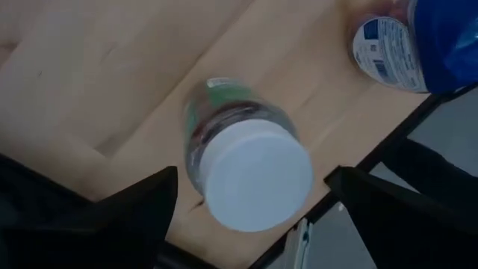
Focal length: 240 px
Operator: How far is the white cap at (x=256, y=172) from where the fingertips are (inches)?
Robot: Approximately 0.2 inches.
